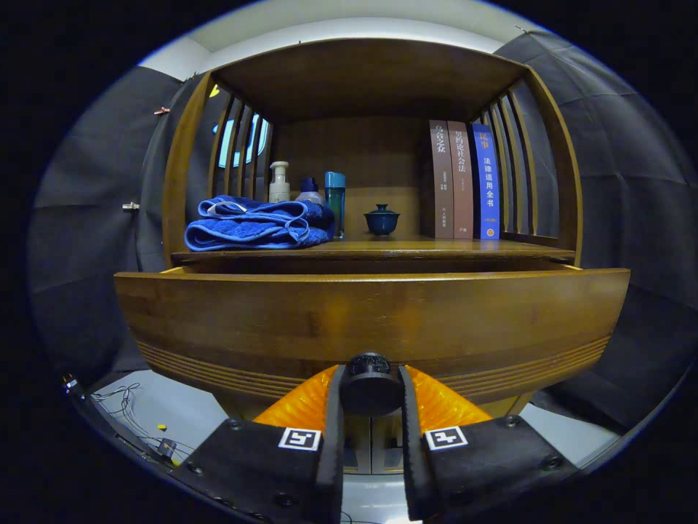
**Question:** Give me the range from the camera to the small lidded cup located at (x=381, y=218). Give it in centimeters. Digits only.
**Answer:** 45.0

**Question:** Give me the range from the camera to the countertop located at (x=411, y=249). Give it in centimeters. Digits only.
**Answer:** 23.0

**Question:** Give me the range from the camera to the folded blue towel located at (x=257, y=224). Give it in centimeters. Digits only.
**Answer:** 26.4

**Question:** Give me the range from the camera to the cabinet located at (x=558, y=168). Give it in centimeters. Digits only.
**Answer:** 20.5

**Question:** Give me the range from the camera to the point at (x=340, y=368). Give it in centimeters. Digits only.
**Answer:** 13.4

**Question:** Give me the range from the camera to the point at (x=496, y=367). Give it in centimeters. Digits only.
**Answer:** 13.8

